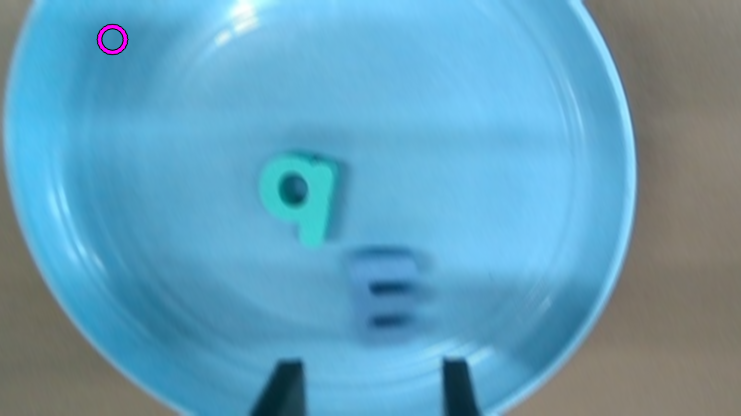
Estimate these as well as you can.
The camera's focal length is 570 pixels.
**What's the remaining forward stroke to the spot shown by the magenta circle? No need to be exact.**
approximately 2 centimeters

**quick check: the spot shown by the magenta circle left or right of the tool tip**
left

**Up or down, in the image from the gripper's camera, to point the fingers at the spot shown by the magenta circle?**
up

